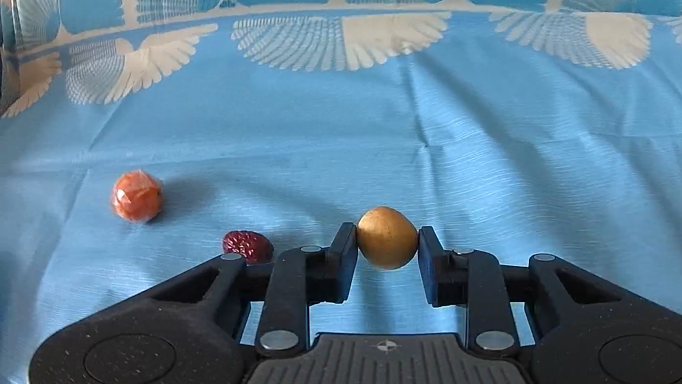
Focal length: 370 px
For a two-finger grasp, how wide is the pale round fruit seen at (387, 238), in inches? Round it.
1 inch

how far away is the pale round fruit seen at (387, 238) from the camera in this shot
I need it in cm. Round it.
12 centimetres

